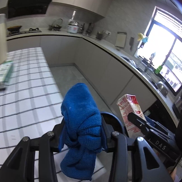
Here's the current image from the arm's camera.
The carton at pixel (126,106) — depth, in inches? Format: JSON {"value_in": 6.6}
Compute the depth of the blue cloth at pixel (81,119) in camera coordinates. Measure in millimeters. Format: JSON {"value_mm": 93}
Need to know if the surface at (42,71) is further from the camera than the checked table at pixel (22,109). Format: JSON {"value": true}
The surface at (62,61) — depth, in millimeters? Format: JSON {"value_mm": 1821}
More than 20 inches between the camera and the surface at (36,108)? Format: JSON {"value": false}
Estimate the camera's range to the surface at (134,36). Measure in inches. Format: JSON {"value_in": 50.4}
